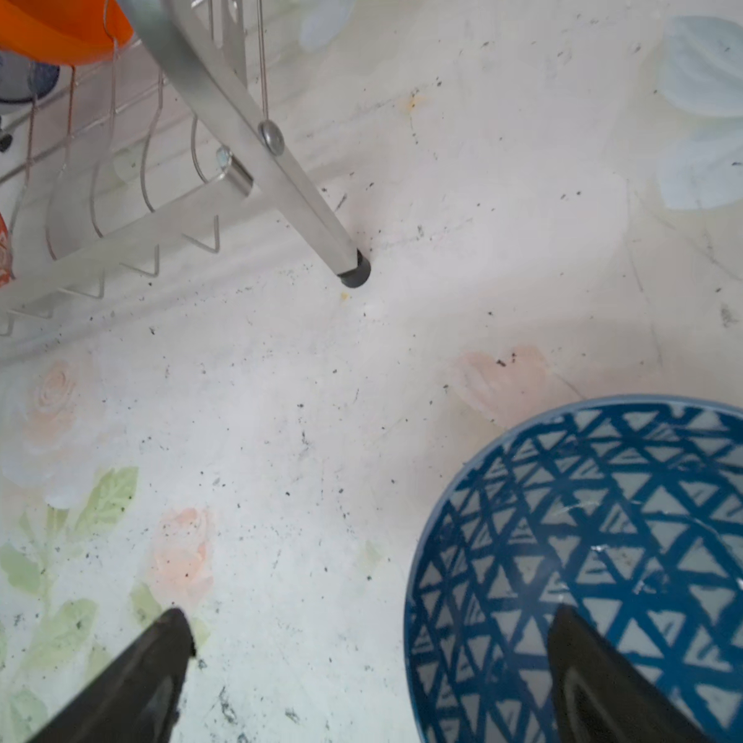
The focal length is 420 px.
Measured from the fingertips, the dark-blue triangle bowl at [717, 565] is 0.107 m away.
